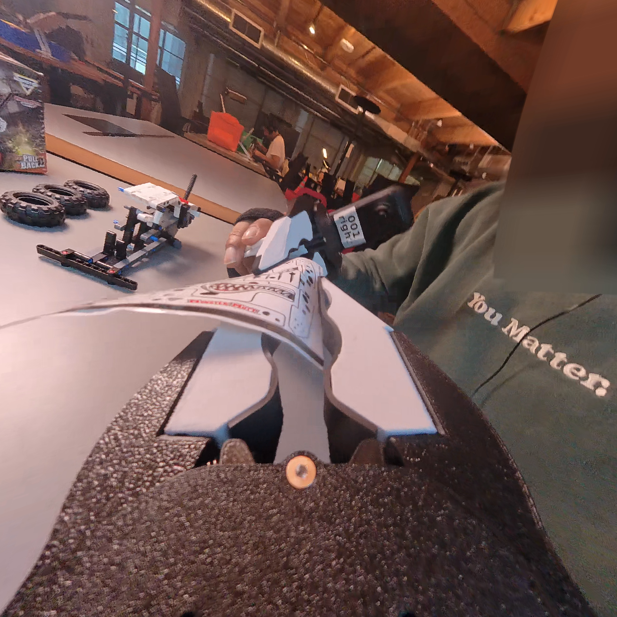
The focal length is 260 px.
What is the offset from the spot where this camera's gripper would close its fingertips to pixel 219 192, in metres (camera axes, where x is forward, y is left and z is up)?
(0.590, 0.254, 0.320)

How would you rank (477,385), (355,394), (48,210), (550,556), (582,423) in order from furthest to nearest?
(48,210)
(477,385)
(582,423)
(355,394)
(550,556)

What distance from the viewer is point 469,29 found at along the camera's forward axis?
3021 mm

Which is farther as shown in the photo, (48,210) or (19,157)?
(19,157)

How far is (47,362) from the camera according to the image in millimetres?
193

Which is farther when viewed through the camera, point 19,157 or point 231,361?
point 19,157

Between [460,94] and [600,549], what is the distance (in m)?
4.879

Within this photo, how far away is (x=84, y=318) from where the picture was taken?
23.8cm

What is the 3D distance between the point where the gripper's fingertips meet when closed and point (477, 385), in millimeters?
210

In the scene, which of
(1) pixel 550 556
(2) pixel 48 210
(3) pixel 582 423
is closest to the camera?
(1) pixel 550 556

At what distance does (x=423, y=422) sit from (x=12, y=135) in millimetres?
618

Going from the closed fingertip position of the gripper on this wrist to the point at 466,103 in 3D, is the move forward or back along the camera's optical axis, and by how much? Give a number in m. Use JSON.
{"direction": "forward", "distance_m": 3.421}

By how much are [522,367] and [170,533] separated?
28.2 centimetres

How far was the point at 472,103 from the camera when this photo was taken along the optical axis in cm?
357.5

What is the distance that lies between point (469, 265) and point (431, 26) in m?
4.358

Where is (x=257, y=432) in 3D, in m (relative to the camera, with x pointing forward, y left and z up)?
(0.070, 0.014, -0.033)

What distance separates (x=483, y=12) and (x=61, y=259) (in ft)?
15.905

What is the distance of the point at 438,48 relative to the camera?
312.8 cm

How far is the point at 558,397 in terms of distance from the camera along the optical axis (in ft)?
0.665

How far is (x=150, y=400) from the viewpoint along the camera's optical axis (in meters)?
0.071

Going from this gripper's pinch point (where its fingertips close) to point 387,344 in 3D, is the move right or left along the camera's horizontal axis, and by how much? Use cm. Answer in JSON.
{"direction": "right", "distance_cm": 2.8}

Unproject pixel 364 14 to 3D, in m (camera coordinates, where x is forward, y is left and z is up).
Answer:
(2.878, -0.627, 3.267)

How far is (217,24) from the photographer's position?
4.458 m

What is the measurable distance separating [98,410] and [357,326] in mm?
196

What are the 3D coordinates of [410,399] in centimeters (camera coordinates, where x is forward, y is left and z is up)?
(7.2, -2.8, -2.5)

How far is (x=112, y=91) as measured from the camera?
3.206 m

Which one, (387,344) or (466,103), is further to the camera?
(466,103)
